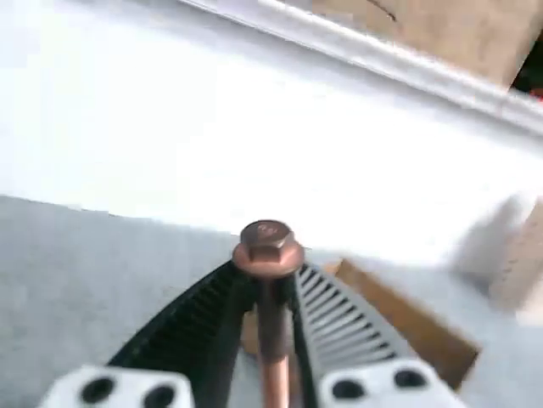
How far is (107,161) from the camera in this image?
0.433 m

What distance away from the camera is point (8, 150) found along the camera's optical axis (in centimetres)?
40.2

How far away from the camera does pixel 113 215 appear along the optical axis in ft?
1.510

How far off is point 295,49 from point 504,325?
489mm

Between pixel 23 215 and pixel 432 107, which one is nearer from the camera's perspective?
pixel 23 215

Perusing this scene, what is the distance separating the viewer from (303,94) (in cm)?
46.5

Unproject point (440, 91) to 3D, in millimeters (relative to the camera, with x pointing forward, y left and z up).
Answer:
(489, -214, 143)

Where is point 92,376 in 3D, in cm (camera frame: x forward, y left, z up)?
(7.5, 3.5, -3.3)

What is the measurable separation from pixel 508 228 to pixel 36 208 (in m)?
0.695

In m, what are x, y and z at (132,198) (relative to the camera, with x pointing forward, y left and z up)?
(0.458, 0.166, 0.006)

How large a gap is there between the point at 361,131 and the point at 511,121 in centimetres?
23.3

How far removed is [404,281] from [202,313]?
0.541 m

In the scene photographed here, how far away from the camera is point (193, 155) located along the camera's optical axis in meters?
0.457

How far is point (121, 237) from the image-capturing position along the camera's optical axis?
42.4 cm

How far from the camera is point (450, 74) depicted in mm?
487

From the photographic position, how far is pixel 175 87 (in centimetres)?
42.1

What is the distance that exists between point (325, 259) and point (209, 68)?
30.1 cm

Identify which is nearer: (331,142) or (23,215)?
(23,215)

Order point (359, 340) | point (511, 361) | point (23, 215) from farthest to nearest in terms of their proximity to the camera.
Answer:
point (511, 361) → point (23, 215) → point (359, 340)

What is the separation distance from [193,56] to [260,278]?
36.1 centimetres

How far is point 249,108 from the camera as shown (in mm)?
453

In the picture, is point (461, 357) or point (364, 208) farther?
point (364, 208)

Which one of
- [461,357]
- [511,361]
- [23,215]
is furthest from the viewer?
[511,361]
